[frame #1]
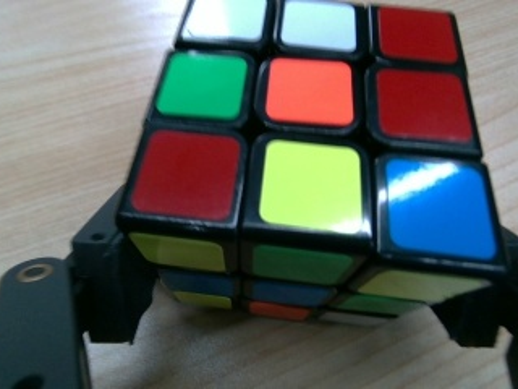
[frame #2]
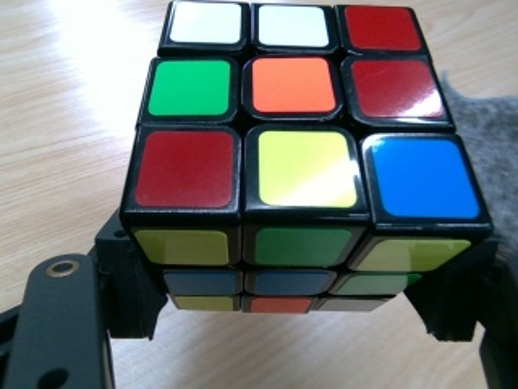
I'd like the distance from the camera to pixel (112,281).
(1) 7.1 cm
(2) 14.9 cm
(1) 7.1 cm
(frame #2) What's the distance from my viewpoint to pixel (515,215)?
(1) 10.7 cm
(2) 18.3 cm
(2) 18.3 cm
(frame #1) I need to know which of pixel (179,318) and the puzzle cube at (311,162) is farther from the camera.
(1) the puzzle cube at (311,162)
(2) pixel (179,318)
(2) pixel (179,318)
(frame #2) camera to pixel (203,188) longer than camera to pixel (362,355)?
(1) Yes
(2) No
(2) No
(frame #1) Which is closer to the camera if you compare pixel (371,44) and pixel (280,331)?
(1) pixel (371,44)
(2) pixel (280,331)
(1) pixel (371,44)
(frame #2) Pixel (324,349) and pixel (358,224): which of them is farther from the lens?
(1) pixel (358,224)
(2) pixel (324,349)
(2) pixel (324,349)
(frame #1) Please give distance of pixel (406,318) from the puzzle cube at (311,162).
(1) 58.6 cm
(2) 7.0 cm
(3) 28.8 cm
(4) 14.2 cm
(2) 7.0 cm
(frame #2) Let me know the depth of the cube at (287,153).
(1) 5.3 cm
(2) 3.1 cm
(1) 5.3 cm
